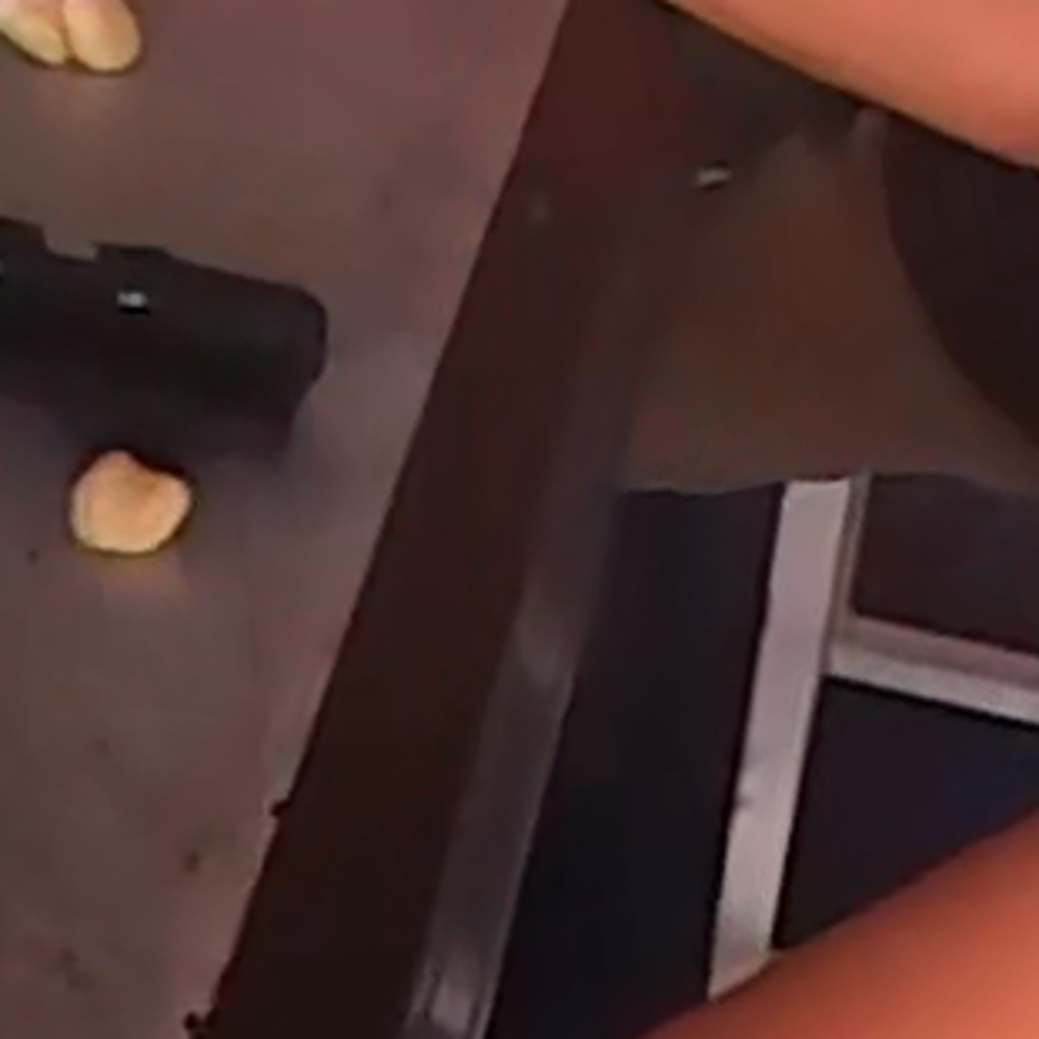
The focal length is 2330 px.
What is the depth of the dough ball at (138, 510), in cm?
57.9
